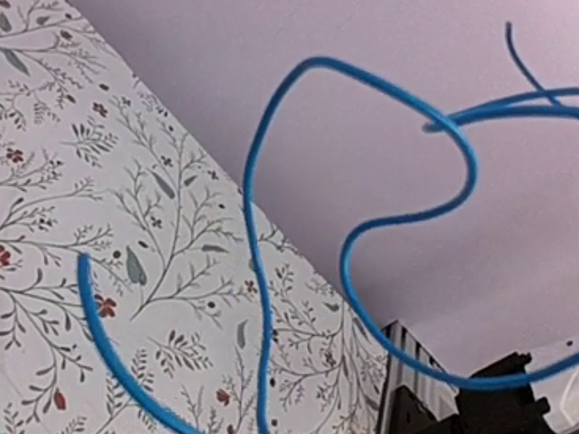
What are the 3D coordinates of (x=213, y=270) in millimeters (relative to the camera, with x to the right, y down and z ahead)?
(-63, 45, 443)

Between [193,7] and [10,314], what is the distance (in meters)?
0.419

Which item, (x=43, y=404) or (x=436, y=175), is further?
(x=436, y=175)

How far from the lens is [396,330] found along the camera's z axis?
64.0cm

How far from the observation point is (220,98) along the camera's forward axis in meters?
0.600

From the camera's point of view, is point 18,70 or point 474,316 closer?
point 18,70

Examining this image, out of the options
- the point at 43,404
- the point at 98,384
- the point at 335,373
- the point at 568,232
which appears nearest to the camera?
the point at 43,404

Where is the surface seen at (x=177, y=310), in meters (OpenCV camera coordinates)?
(-0.081, 0.068, 0.382)

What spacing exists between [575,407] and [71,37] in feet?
1.862

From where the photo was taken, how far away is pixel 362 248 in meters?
0.630

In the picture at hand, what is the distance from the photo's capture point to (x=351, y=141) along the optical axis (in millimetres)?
585

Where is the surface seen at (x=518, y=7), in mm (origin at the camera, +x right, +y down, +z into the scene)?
(235, -214, 489)

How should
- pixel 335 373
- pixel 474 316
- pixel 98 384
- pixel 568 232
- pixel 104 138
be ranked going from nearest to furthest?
pixel 98 384 → pixel 104 138 → pixel 335 373 → pixel 568 232 → pixel 474 316

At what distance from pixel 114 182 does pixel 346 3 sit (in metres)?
0.302

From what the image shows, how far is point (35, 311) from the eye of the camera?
28.6 centimetres

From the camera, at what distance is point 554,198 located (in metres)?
0.553

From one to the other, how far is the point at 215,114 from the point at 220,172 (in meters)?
0.091

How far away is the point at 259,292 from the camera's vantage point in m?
0.472

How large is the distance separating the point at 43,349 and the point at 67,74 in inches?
10.87

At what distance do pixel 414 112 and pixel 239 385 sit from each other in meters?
0.340

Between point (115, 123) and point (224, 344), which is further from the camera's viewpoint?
point (115, 123)

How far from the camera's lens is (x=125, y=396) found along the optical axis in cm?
29.8

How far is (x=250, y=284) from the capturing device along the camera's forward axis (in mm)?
468
